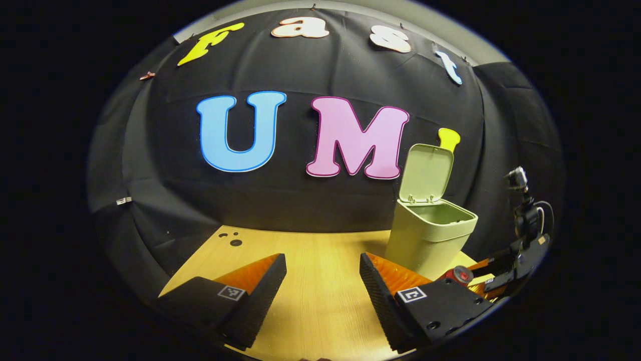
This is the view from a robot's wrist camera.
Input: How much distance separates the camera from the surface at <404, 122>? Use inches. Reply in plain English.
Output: The estimated depth of the surface at <404, 122> from the camera is 19.7 in.
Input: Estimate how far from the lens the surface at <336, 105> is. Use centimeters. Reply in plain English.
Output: Looking through the camera, the surface at <336, 105> is about 45.5 cm away.
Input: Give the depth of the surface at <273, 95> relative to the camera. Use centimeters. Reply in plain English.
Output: The surface at <273, 95> has a depth from the camera of 41.6 cm.
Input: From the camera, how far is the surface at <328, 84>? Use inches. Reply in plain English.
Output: Along the camera's viewing axis, the surface at <328, 84> is 17.0 in out.
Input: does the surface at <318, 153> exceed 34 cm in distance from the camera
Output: yes
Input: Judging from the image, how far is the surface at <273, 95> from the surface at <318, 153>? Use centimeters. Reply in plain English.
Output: The real-world distance between the surface at <273, 95> and the surface at <318, 153> is approximately 26.6 cm.
